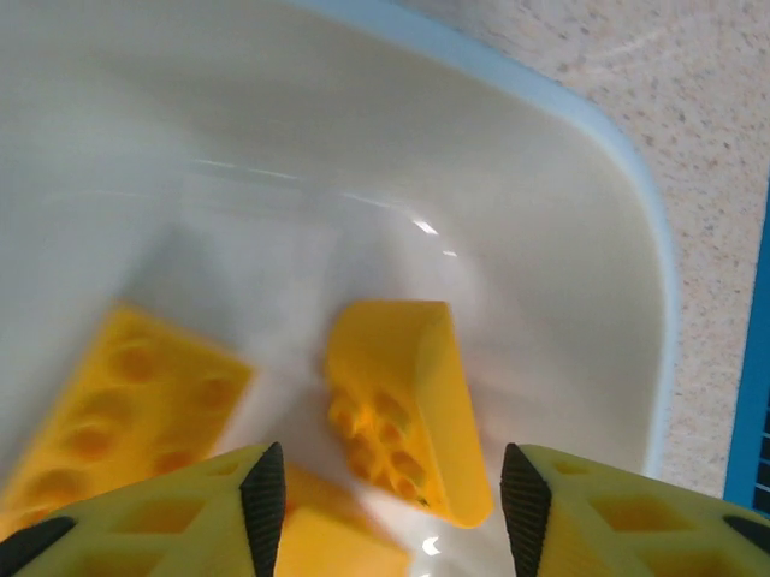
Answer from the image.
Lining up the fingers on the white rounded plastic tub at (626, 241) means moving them 0.052 meters to the right and 0.036 meters up.
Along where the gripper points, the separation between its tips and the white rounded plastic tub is 0.032 meters.
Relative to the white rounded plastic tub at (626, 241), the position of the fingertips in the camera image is lower.
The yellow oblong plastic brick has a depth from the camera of 0.110 meters.
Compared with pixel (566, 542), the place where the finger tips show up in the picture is higher.
